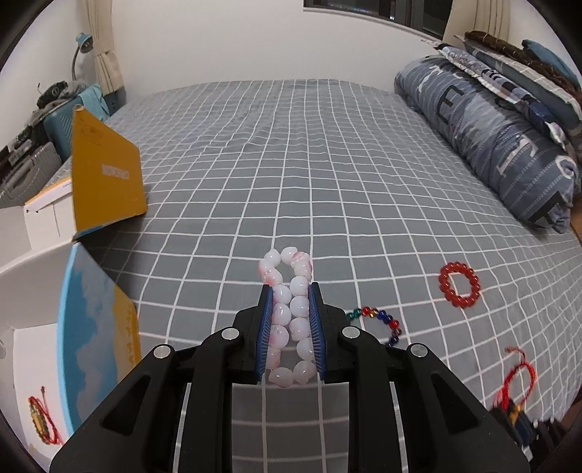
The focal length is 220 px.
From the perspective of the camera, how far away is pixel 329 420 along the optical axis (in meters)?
0.14

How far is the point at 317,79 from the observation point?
821 millimetres

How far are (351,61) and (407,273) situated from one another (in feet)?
3.27

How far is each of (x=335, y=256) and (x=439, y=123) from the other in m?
0.73

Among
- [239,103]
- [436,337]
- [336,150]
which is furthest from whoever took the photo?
[239,103]

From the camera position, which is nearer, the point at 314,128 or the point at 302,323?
the point at 302,323

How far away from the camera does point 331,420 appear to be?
14.4cm

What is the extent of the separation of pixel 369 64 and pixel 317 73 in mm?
255

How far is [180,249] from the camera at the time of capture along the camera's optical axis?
268 mm

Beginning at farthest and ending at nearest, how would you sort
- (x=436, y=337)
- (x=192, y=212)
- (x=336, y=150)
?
(x=336, y=150)
(x=192, y=212)
(x=436, y=337)

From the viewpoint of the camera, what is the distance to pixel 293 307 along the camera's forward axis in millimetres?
113

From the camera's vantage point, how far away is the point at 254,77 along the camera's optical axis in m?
0.83

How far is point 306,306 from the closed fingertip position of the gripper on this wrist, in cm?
1.9

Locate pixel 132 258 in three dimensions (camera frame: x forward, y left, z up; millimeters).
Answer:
(250, 215, -28)

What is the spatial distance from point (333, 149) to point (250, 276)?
0.38 metres

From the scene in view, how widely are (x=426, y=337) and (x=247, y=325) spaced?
21.1 centimetres

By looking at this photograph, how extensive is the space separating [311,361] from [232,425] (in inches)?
4.93

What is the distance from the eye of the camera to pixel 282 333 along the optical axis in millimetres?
104

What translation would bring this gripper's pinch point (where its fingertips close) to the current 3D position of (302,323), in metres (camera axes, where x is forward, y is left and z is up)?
(-0.023, -0.007, -0.008)

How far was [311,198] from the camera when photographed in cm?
35.2

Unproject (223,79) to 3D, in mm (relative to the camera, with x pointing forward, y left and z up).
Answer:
(823, 307, 749)

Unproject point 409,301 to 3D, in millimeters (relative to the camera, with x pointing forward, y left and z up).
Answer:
(224, -138, -73)

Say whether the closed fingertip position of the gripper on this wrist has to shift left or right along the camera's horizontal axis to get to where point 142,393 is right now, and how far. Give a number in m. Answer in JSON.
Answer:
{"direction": "left", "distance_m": 0.047}

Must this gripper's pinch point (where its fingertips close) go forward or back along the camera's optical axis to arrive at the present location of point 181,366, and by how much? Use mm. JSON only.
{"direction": "back", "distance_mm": 67}

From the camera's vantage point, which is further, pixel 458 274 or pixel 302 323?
pixel 458 274

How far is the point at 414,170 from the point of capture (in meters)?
0.45
